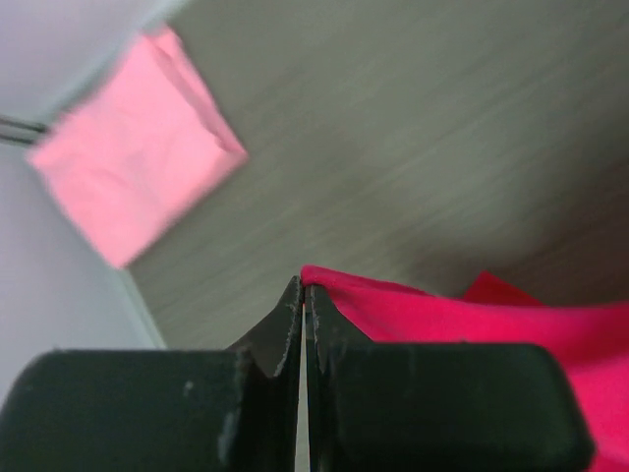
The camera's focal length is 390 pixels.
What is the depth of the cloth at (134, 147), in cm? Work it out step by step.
Actual size ≈ 24.7 cm
Edge pixels: (63, 211), (204, 87)
Apparent size = √((204 - 63)² + (211 - 87)²) = 188 px
Depth = focal length · actual size / apparent size = 390 · 24.7 / 188 = 51.2 cm
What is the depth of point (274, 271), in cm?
47.0
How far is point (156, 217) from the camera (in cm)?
47.3
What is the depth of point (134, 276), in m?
0.53
